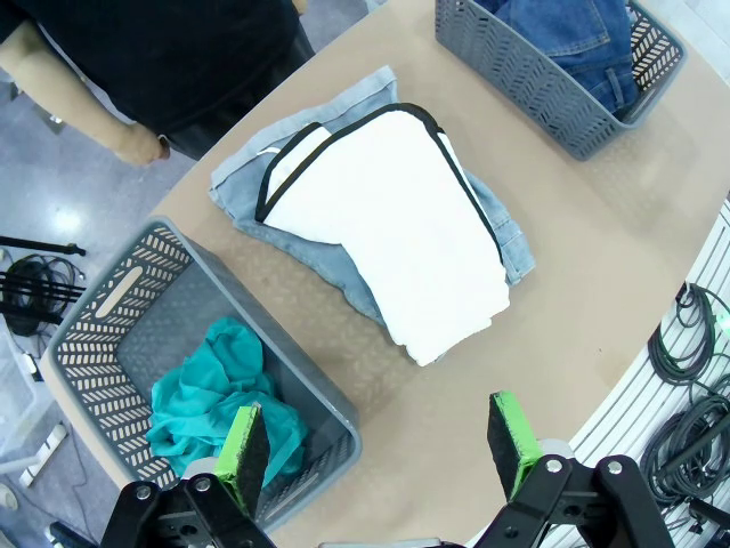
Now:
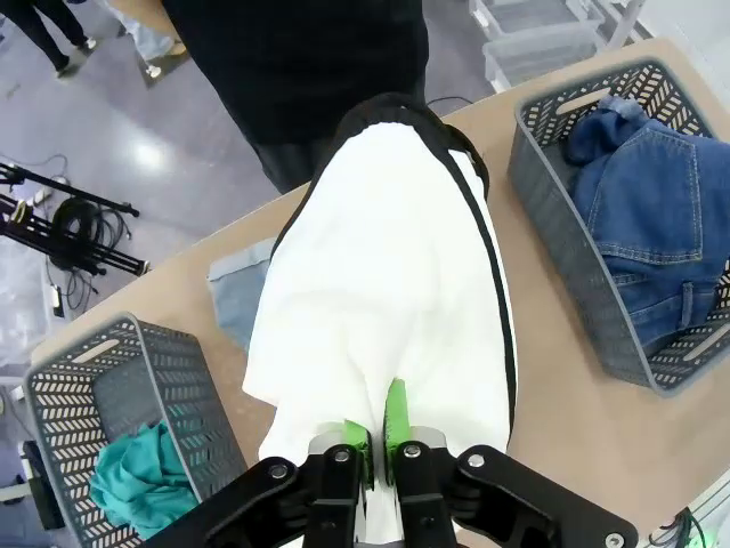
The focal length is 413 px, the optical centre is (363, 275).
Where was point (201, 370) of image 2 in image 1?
[233, 276]
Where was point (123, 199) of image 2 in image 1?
[66, 240]
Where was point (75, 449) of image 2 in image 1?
[121, 415]
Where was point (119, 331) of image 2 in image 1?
[143, 251]
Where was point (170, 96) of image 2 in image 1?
[78, 136]
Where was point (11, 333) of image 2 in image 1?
[1, 421]
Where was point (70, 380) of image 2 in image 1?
[94, 350]
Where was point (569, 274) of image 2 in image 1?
[515, 86]
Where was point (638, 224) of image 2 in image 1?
[552, 31]
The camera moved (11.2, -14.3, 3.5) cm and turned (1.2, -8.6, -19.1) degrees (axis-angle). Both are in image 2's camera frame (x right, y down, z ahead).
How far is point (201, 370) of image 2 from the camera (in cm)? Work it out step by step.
Same point in image 1: (233, 276)
Lens distortion: too large to triangulate
Depth ≈ 45.2 cm
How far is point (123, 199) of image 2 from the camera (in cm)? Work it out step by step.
Same point in image 1: (66, 240)
Lens distortion: too large to triangulate
Depth ≈ 159.8 cm
